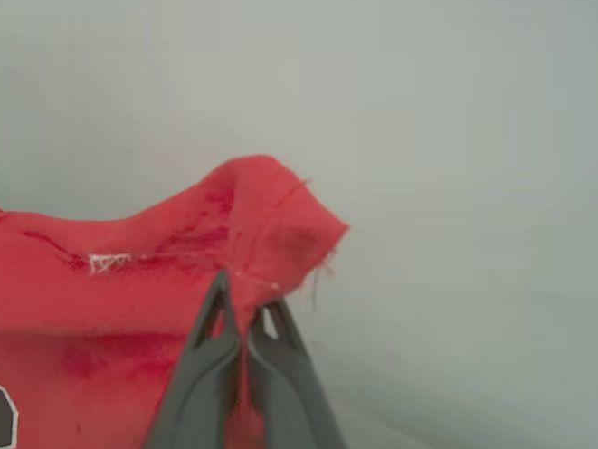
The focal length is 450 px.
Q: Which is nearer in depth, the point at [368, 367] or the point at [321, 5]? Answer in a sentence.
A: The point at [321, 5] is the nearer one.
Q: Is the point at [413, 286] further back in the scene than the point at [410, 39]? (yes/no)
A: Yes
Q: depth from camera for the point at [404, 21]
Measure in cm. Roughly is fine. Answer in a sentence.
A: The depth is 29 centimeters.
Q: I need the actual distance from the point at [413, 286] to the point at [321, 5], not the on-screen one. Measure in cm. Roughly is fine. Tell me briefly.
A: Roughly 22 centimeters.
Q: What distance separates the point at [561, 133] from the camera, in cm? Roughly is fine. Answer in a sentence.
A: That's 30 centimeters.
